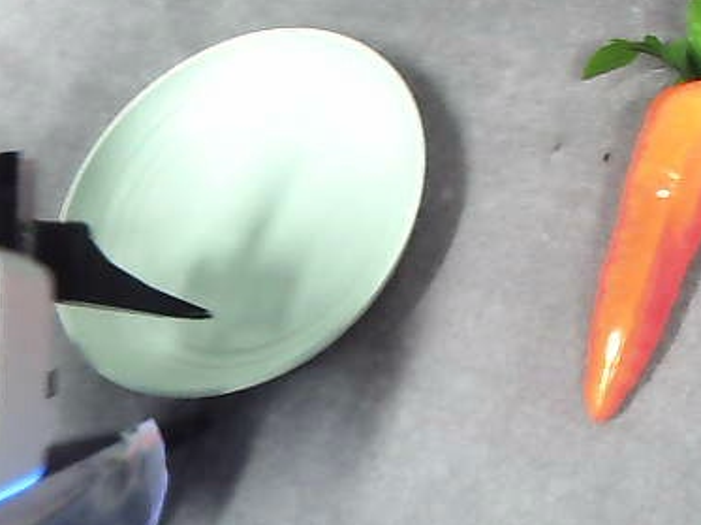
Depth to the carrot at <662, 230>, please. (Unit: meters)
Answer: 0.318 m
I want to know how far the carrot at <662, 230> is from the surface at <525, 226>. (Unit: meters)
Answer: 0.072 m
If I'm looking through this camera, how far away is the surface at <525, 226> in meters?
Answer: 0.375 m
